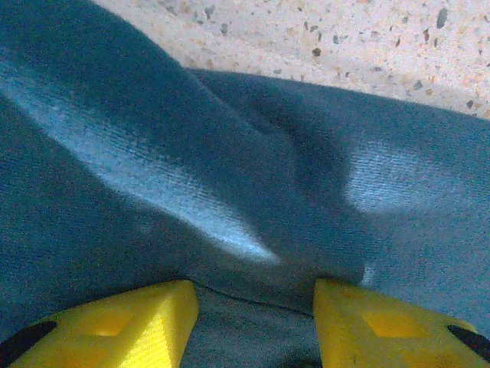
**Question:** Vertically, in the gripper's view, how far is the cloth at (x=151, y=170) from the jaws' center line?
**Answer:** up by 4.2 cm

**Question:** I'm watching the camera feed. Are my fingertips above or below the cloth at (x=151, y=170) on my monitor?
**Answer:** below

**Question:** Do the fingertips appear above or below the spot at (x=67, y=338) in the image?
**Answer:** above

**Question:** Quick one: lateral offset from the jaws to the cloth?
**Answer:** left by 2.4 cm

